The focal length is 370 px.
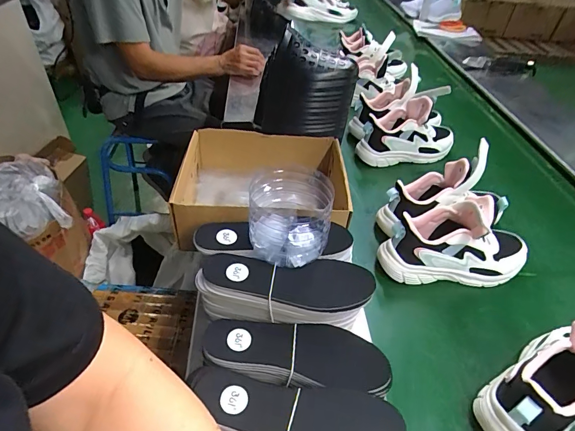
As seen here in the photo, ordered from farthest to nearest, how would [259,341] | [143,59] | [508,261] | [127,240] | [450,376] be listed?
1. [127,240]
2. [143,59]
3. [508,261]
4. [450,376]
5. [259,341]

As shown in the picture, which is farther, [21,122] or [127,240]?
[21,122]

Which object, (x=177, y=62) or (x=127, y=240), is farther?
(x=127, y=240)

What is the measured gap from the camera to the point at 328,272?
1.578 ft

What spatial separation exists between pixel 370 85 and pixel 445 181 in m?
0.445

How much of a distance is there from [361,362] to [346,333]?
0.042m

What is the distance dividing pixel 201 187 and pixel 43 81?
136.1cm

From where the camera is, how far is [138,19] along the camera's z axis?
3.209ft

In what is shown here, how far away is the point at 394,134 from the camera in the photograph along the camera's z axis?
2.683 feet

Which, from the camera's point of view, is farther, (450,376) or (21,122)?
(21,122)

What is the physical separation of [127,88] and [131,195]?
2.346ft

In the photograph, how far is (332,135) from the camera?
710 millimetres

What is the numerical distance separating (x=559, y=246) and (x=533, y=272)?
0.129m

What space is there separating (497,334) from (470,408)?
0.135m

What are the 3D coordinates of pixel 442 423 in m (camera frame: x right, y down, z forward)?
(0.191, 0.256, 0.457)

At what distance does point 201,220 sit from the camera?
0.541 m

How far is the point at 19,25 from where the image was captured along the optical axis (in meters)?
1.471

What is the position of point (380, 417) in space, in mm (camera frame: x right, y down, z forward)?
(93, 204, 373)

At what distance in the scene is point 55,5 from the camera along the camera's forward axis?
223.3cm

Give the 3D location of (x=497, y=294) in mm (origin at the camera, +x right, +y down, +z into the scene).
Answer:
(343, 128, 606)

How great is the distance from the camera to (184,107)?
1261mm

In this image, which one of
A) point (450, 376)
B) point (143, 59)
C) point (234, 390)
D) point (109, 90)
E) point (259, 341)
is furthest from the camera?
point (109, 90)

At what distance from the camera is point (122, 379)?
0.755 feet
